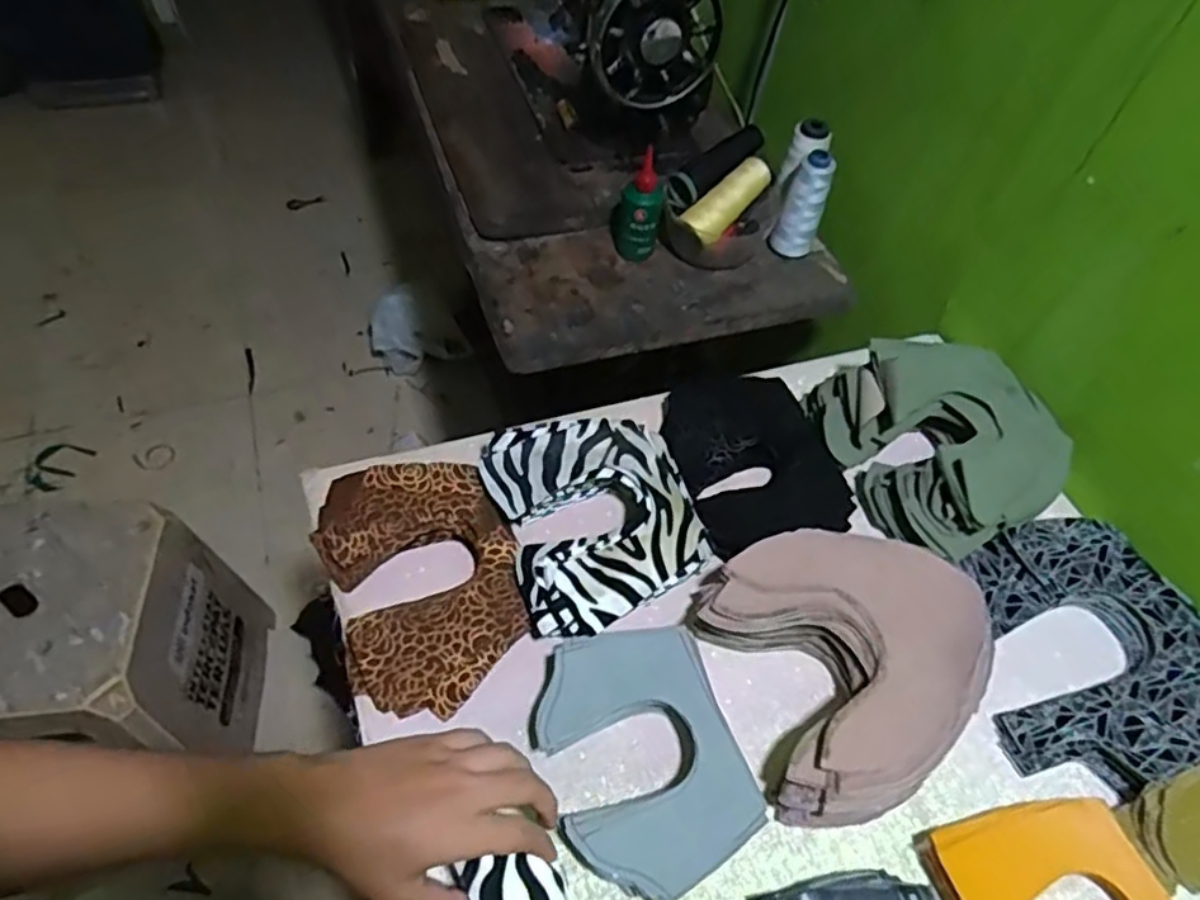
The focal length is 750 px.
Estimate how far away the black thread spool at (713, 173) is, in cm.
78.4
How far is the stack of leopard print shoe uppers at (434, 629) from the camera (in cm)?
54.8
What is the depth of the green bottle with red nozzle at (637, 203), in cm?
77.3
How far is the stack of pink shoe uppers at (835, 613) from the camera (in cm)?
52.5
